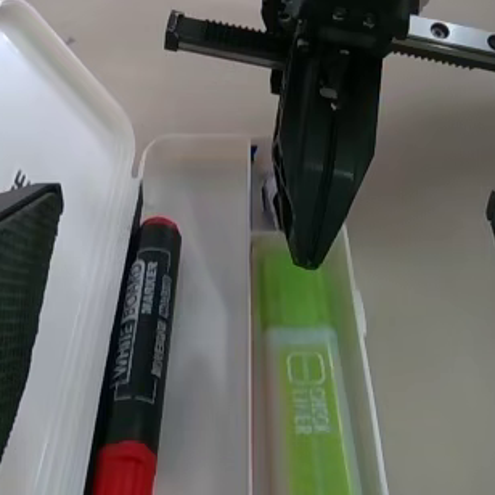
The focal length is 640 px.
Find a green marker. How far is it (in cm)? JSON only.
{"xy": [315, 474], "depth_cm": 19.2}
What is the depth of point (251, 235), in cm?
26.6
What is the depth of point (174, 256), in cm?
25.4
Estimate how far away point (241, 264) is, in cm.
26.1
